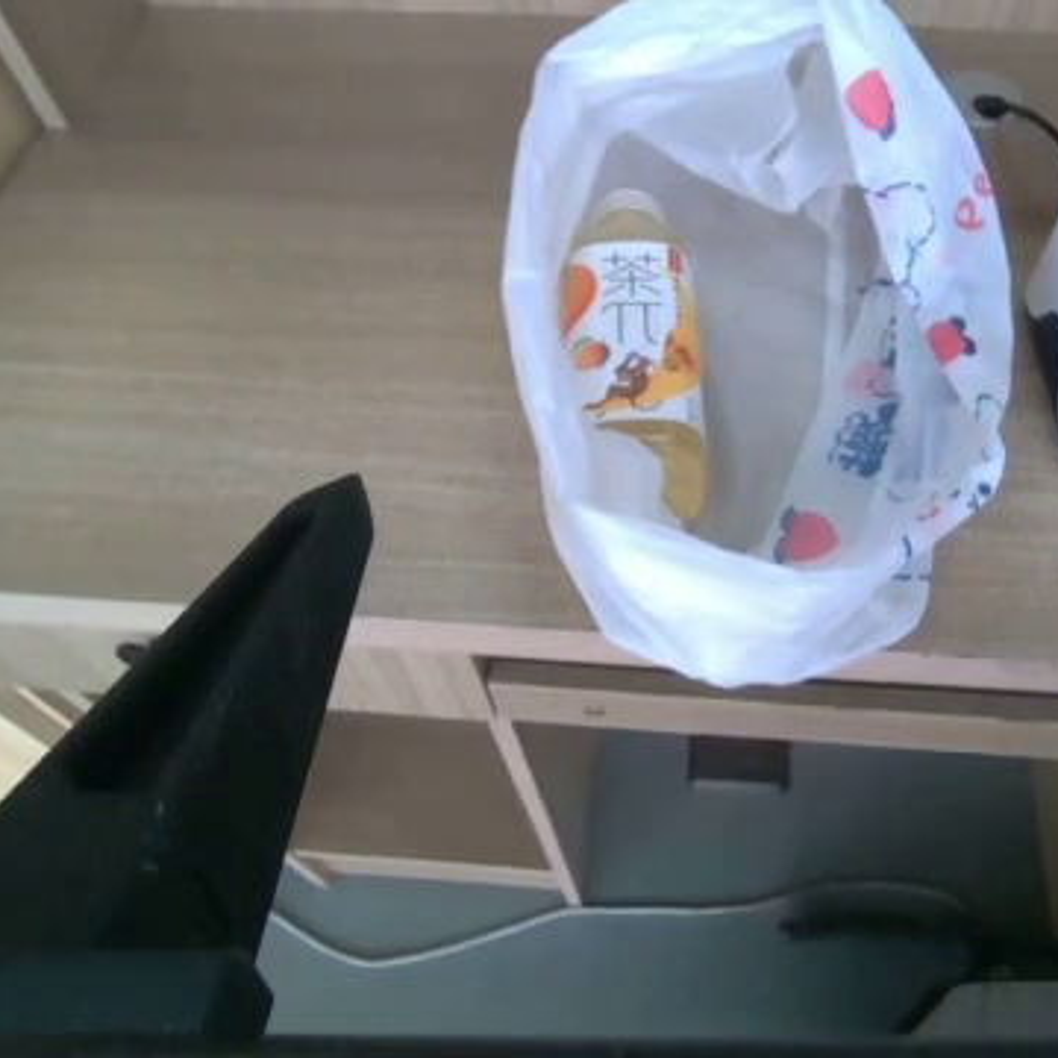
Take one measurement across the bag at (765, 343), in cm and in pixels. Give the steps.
Physical span ≈ 21.0 cm
Endpoints: (512, 343), (1009, 343)
Apparent span = 1009 − 512 = 497 px
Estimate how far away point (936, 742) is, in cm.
53.1
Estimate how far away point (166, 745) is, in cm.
9.0
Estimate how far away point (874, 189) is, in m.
0.457
